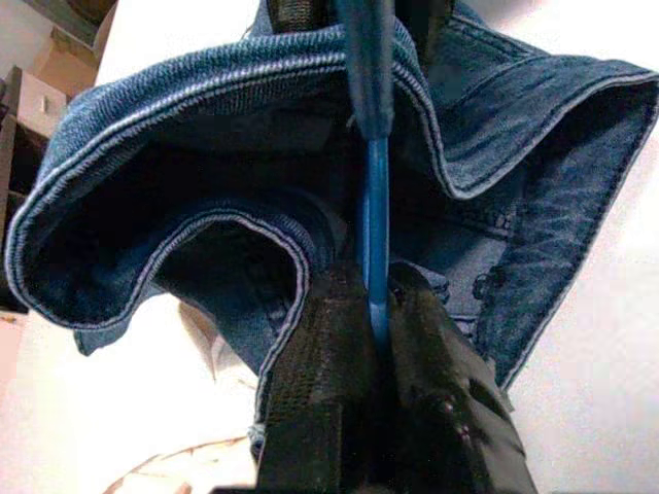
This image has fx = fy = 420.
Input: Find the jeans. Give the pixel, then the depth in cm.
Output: (x=535, y=195), 16 cm
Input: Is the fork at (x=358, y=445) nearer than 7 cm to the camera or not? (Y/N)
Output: No fork visible
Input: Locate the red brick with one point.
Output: Red brick not found
